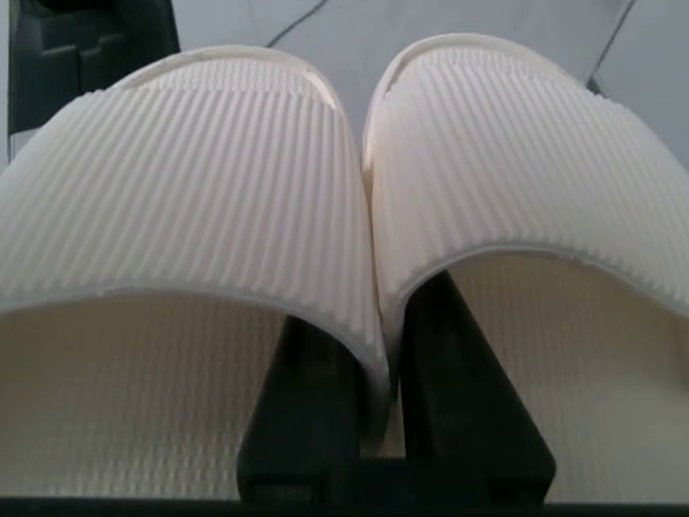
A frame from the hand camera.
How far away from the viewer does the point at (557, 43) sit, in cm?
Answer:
85.5 centimeters.
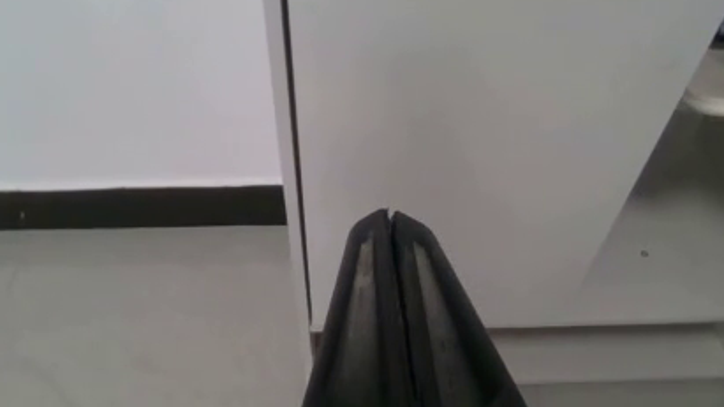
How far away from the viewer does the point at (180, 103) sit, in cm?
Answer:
72.5 centimeters.
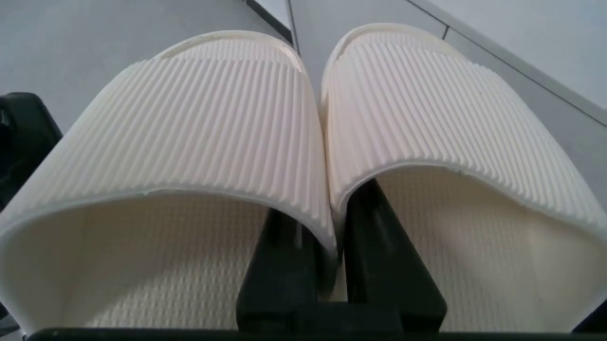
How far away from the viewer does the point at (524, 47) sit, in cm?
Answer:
26.5 centimeters.
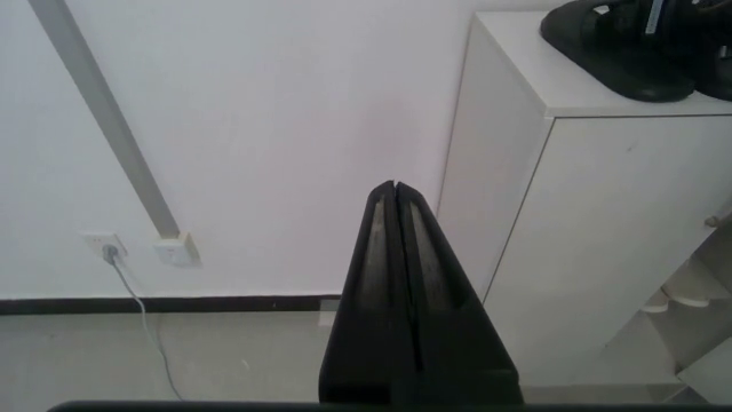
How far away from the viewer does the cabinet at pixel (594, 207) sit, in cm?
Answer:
43.7 centimeters.
